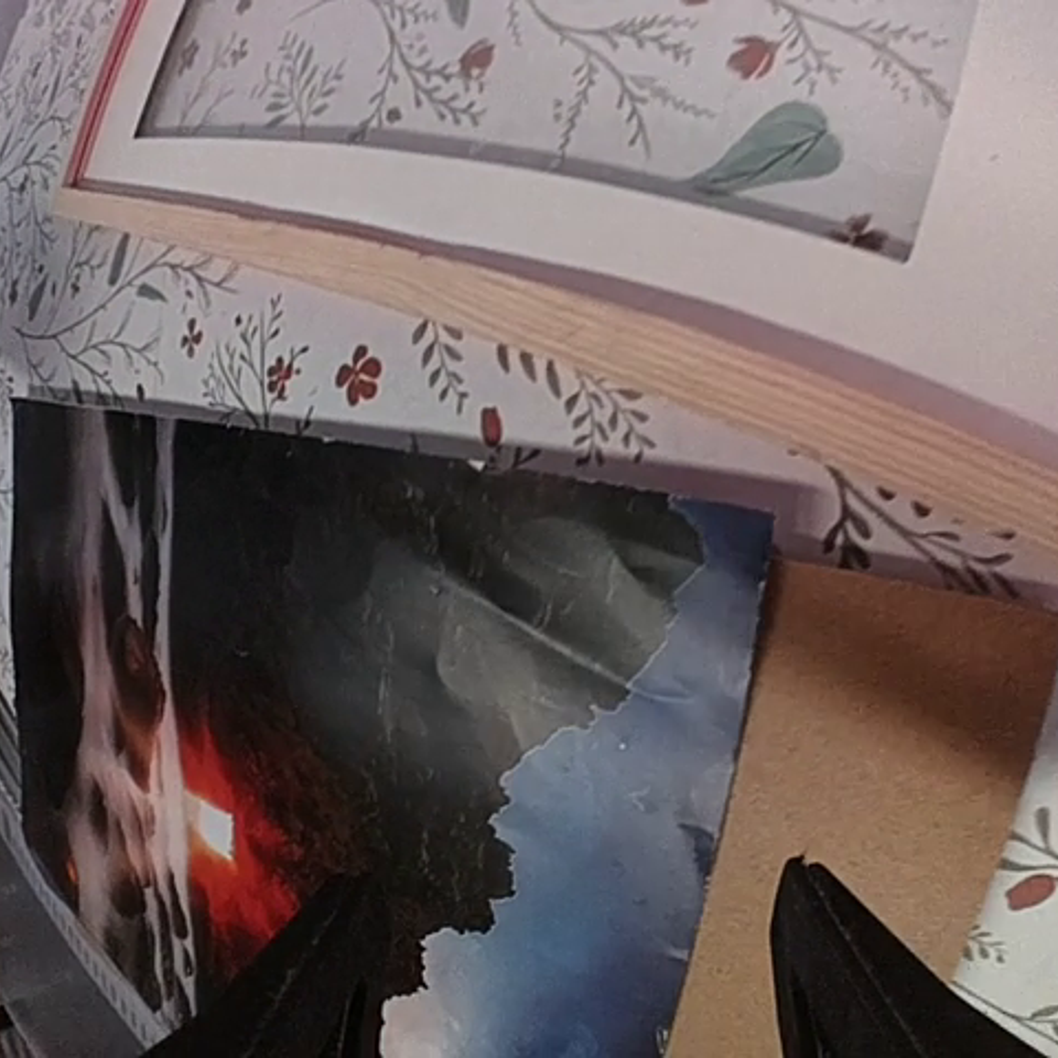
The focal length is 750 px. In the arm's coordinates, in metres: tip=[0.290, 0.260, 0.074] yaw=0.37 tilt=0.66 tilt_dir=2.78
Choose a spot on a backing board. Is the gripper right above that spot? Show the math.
Backing board: at (882, 750)
Spot straight below the gripper: (720, 776)
Offset right in the image ≈ 0.032 m
Offset up in the image ≈ 0.008 m
Image right, in the arm's axes = (cos(yaw), sin(yaw)) = (cos(0.37), sin(0.37)) = (0.932, 0.362)
Image up, in the arm's axes = (-sin(yaw), cos(yaw)) = (-0.362, 0.932)
Move = offset right × image right + offset up × image up = 0.032 × (0.932, 0.362) + 0.008 × (-0.362, 0.932) = (0.027, 0.019) m
New position = tip + move = (0.290, 0.260) + (0.027, 0.019) = (0.317, 0.279) m
Length of the move = √(0.027² + 0.019²) = 0.033 m
Lined up (within 0.02 m)? 0.033 ≥ 0.02, so no
